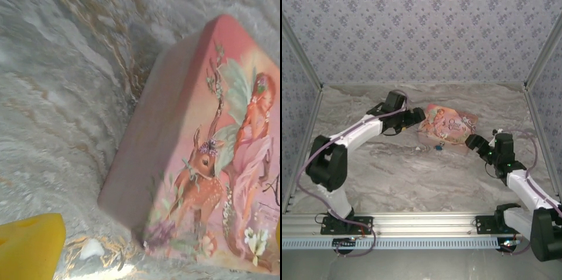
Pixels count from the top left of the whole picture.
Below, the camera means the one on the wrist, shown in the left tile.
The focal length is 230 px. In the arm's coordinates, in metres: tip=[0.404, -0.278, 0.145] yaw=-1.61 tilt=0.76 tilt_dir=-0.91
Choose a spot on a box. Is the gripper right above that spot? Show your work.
Box: at (210, 146)
Going straight down, the gripper lands at: (82, 183)
Offset right in the image ≈ 0.063 m
Offset up in the image ≈ 0.032 m
Image right, in the arm's axes = (cos(yaw), sin(yaw)) = (cos(-1.61), sin(-1.61)) = (-0.039, -0.999)
Image up, in the arm's axes = (-sin(yaw), cos(yaw)) = (0.999, -0.039)
Move = offset right · image right + offset up · image up = 0.063 · (-0.039, -0.999) + 0.032 · (0.999, -0.039) = (0.030, -0.064) m
Goal = tip + move = (0.404, -0.278) + (0.030, -0.064) = (0.434, -0.342) m
Distance to move = √(0.030² + (-0.064)²) = 0.071 m
Lined up (within 0.02 m)? 0.071 ≥ 0.02, so no
